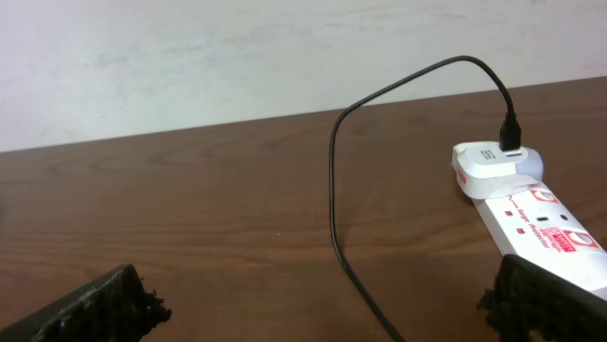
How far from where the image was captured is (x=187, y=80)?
0.617 meters

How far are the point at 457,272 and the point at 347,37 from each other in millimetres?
404

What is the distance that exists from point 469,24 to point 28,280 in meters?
0.669

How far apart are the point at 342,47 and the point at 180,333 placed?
46.5 centimetres

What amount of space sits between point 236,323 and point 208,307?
3.4cm

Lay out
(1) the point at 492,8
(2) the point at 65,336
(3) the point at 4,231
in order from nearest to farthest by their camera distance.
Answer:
1. (2) the point at 65,336
2. (3) the point at 4,231
3. (1) the point at 492,8

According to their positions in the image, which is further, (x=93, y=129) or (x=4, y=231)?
(x=93, y=129)

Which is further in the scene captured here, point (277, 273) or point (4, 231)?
point (4, 231)

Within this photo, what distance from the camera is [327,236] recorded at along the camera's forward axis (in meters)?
0.360

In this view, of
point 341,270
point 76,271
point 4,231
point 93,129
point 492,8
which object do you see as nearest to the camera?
point 341,270

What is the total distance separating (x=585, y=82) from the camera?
55.5 centimetres

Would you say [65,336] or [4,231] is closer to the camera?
[65,336]

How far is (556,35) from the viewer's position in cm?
53.2

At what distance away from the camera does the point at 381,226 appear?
35.7 cm

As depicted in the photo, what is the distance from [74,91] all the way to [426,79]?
0.632 m

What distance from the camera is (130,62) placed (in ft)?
1.991

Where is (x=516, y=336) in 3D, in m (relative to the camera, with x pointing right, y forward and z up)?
(0.053, 0.085, -0.041)

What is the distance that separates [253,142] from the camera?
573 mm

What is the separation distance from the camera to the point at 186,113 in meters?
0.651

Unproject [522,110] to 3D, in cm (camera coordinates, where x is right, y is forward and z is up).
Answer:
(32.6, 51.1, 9.0)

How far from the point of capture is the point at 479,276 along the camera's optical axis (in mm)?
287

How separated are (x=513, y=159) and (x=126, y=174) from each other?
0.527 meters

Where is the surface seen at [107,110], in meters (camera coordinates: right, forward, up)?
(-0.367, 0.661, 0.113)
